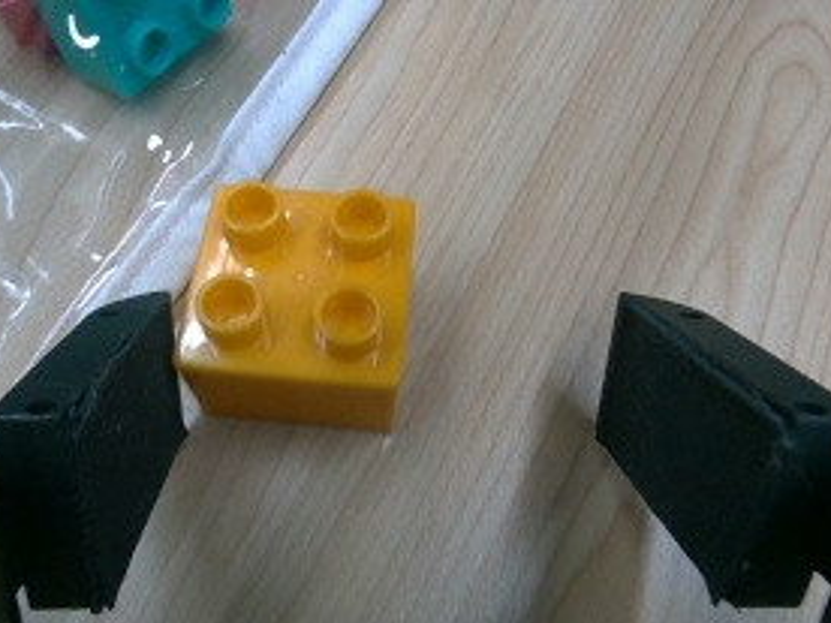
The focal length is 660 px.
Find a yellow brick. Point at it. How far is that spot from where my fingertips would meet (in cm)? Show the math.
Where the fingertips would meet: pixel (381, 333), depth ~ 10.8 cm
Yellow brick: pixel (302, 305), depth ~ 9.3 cm
Forward = object depth - fingertip depth = 9.3 - 10.8 = -1.5 cm
Right of the fingertips ~ -1.2 cm
Down from the fingertips ~ -0.3 cm
Straight-line distance = sqrt(forward**2 + right**2 + down**2) = sqrt((-1.5)**2 + (-1.2)**2 + (-0.3)**2) = 1.9 cm
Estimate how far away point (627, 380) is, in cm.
8.9
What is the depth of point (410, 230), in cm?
9.9
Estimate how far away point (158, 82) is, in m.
0.139
